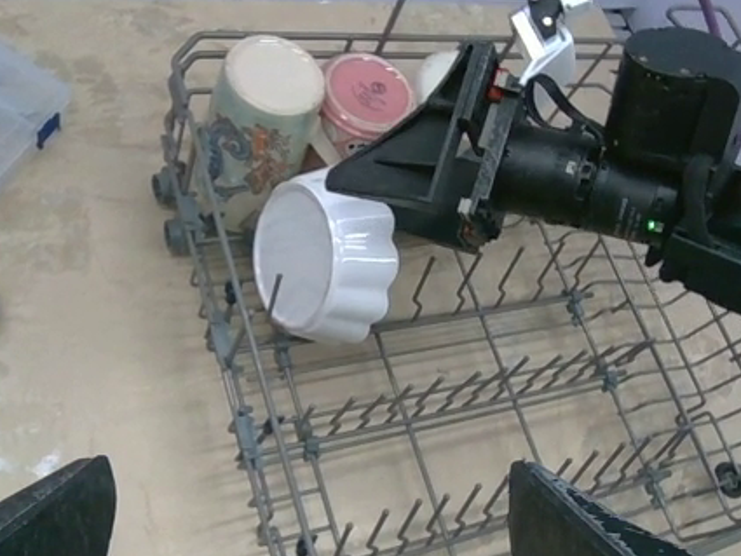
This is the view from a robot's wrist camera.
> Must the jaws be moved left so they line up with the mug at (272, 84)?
yes
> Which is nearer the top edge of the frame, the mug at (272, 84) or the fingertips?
The mug at (272, 84) is nearer the top of the frame than the fingertips.
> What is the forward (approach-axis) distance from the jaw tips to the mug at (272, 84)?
That'd be 41.5 centimeters.
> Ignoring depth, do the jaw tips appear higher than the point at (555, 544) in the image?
Yes.
